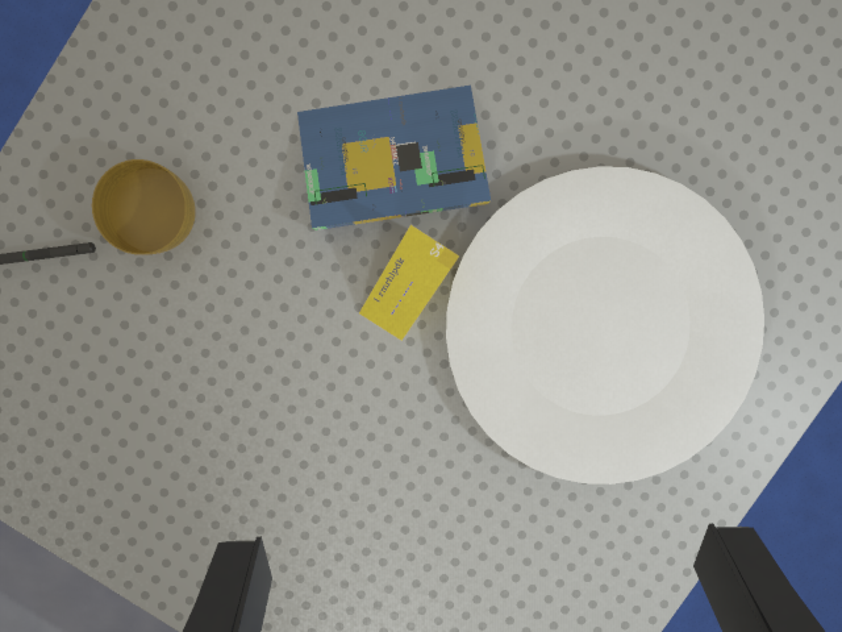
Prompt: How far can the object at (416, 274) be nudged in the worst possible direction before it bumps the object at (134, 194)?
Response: around 150 mm

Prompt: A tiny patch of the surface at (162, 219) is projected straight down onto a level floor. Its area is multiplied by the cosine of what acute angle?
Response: around 0°

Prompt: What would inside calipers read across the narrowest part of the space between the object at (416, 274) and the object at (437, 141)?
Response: around 12 mm

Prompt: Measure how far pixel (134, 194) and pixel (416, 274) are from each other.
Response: around 237 mm

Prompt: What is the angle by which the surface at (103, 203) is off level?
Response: around 84°

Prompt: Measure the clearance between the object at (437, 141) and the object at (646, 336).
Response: around 9 mm

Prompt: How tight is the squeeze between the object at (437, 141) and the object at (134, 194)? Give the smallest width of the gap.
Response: around 92 mm

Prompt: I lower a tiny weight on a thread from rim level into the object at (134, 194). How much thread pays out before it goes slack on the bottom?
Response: around 22 mm

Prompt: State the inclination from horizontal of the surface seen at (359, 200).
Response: around 13°

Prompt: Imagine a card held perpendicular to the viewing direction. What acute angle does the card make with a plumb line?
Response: around 86°

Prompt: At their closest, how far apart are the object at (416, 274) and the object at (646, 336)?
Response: around 5 mm

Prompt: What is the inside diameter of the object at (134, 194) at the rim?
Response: around 70 mm

